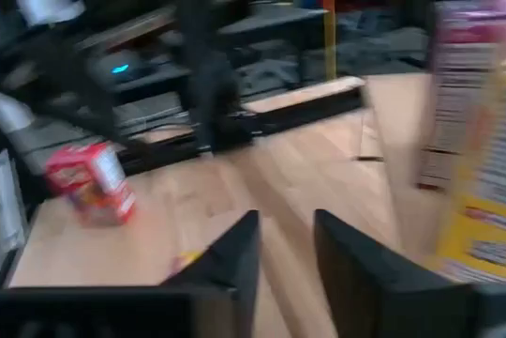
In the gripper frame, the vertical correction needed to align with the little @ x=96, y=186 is 4.7 inches down.
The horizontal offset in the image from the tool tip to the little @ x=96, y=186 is 9.8 inches left.
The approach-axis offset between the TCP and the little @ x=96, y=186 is 11.8 inches.
